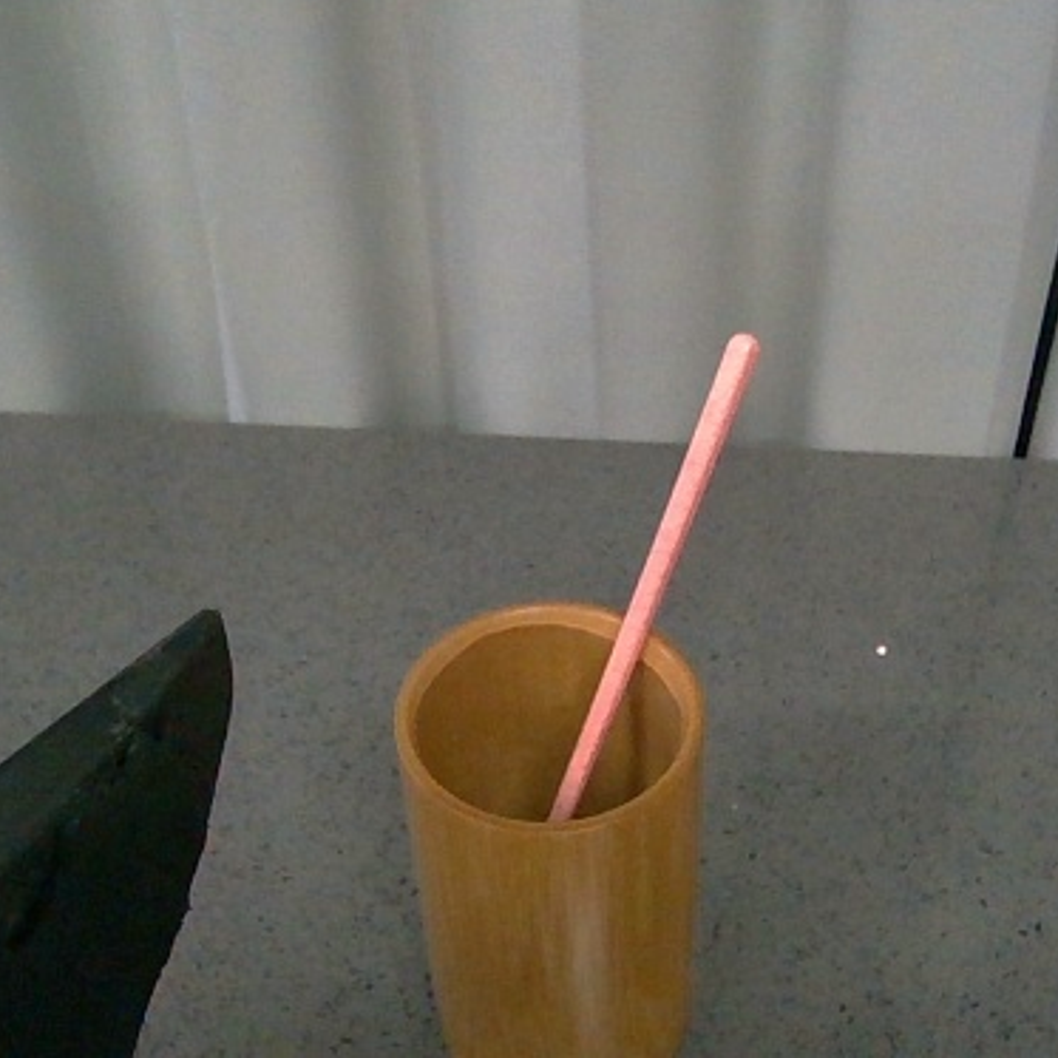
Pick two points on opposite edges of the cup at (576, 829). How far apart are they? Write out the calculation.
Actual span: about 7.2 cm
Endpoints: (412, 829), (696, 829)
Apparent span = 696 - 412 = 284 px
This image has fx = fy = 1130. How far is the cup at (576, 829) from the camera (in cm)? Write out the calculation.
Depth = focal length * actual span / apparent span = 1130 * 7.2 / 284 = 28.6 cm
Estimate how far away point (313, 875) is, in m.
0.40
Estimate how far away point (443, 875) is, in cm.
28.2
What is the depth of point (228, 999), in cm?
35.9
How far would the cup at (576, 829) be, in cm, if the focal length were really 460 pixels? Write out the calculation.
Depth = focal length * actual span / apparent span = 460 * 7.2 / 284 = 11.7 cm
